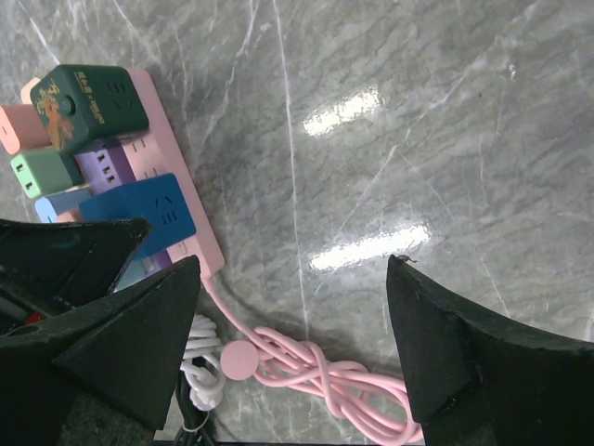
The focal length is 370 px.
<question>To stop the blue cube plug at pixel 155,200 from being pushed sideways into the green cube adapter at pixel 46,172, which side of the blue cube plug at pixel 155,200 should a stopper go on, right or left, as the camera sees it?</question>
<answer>Left</answer>
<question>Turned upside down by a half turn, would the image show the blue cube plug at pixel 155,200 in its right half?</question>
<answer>Yes</answer>
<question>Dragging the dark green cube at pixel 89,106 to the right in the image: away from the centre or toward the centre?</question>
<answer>Toward the centre</answer>
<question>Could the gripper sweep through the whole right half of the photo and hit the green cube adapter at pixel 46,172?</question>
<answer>No</answer>
